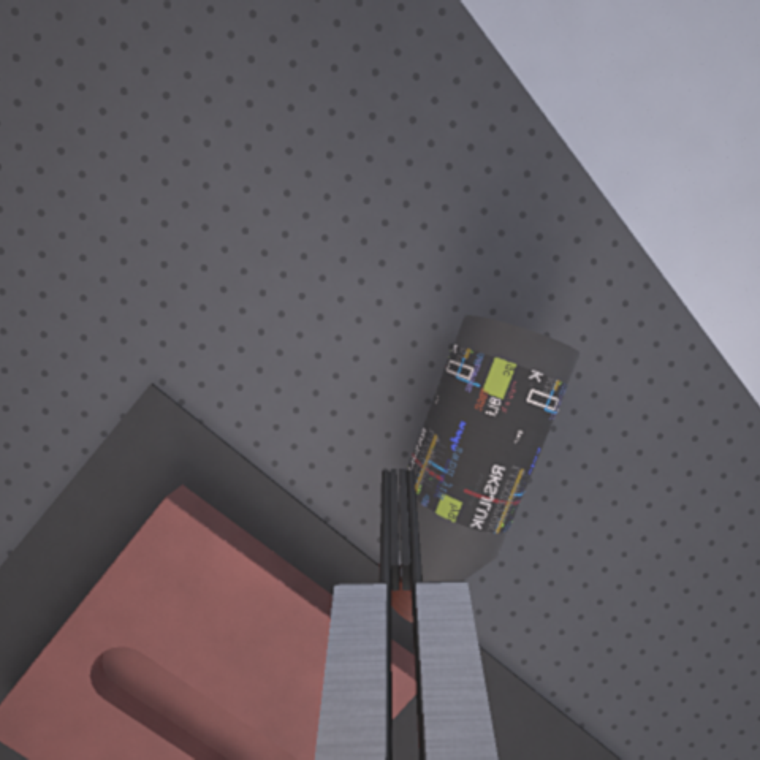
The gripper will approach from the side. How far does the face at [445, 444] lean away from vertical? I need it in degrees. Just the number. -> 44
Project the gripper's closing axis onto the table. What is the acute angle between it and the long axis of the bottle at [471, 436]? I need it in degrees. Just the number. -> 69
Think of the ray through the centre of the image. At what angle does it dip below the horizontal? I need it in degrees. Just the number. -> 84
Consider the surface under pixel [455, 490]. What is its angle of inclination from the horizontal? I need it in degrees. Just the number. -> 22
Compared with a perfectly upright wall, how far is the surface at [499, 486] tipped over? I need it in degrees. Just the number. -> 76
